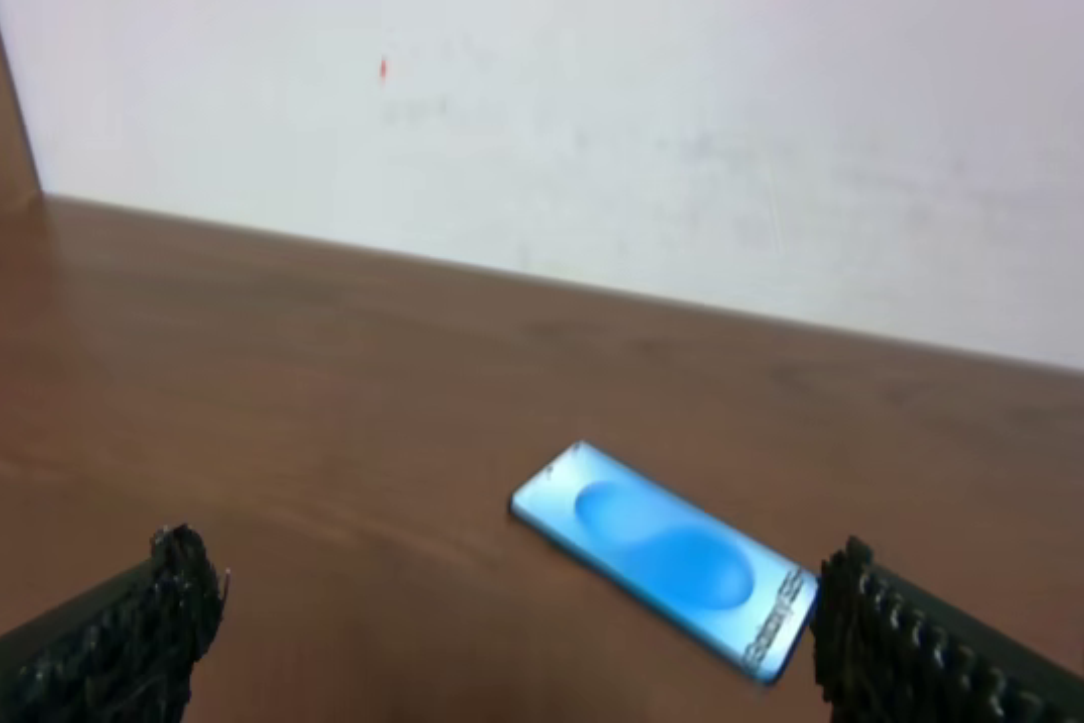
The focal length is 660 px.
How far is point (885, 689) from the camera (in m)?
0.083
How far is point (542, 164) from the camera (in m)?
0.578
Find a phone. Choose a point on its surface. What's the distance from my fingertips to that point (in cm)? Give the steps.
Where the fingertips would meet: at (510, 593), depth ≈ 9.5 cm
Phone: at (697, 570), depth ≈ 33.9 cm
Ahead = object depth − fingertip depth = 33.9 − 9.5 = 24.4 cm
Right of the fingertips ≈ 9.4 cm
Down from the fingertips ≈ 7.5 cm
Straight-line distance = √(ahead² + right² + down²) = √(24.4² + 9.4² + 7.5²) = 27.2 cm
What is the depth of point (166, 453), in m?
0.370
